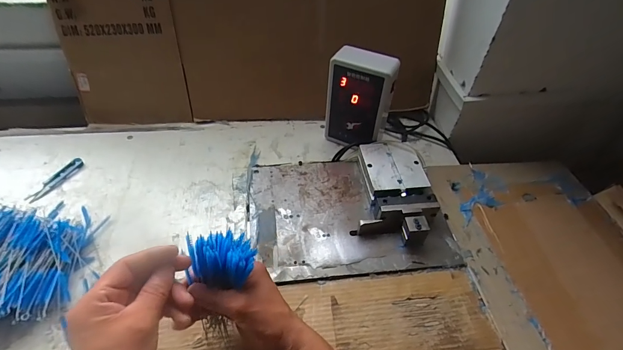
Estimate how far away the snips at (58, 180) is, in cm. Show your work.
Opposite edges: (29, 201), (82, 160)
Physical size ≈ 11.8 cm
Size in pixels = √((82 - 29)² + (201 - 160)²) = 67 px
Focal length ≈ 330 px
Depth = focal length × physical size / size in pixels = 330 × 11.8 / 67 = 58.1 cm
